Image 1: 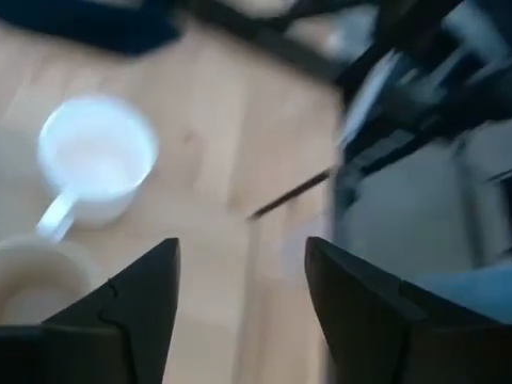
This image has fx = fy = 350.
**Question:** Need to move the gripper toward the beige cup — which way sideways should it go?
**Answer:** left

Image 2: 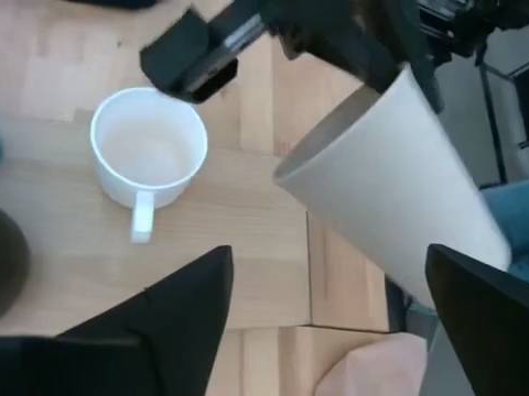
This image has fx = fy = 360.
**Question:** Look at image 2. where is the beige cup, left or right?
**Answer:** right

